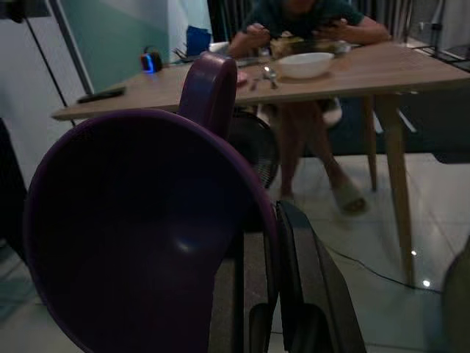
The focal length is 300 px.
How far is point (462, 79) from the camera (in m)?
0.611
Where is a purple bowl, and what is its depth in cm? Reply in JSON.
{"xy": [147, 229], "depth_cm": 13.6}
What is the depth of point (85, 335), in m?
0.094
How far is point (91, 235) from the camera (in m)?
0.115
